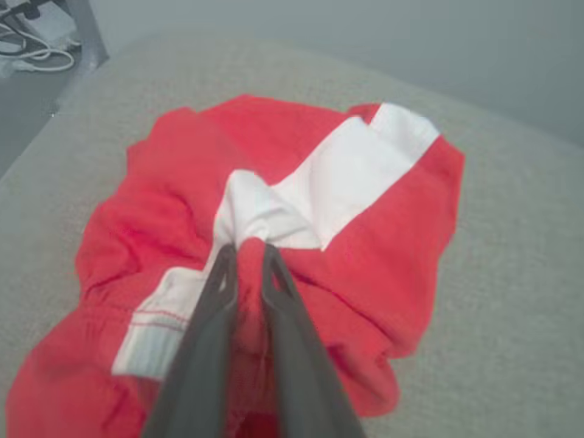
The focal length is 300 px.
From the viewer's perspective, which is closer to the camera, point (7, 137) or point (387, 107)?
point (387, 107)

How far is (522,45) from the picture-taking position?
43.4 cm

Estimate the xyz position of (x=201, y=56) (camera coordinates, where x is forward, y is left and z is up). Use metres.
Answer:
(0.224, 0.069, 0.124)

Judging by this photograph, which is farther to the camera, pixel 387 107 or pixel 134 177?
pixel 387 107

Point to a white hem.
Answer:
[150, 329]

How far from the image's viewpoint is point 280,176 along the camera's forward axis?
0.475 ft

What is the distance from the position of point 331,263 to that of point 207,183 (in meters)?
0.063

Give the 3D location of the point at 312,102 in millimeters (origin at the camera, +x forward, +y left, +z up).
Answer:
(214, -14, 81)

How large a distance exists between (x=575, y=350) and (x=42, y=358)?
247 mm

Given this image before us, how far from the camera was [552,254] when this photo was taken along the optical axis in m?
0.186

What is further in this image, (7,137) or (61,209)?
(7,137)

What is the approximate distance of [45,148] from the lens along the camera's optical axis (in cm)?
16.7

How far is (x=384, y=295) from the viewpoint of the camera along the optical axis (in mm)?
126

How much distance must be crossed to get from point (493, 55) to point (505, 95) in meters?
0.076

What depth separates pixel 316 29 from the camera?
1.516ft

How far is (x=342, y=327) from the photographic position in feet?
0.382

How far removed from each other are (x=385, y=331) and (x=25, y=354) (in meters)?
0.155

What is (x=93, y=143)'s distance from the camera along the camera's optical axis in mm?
171
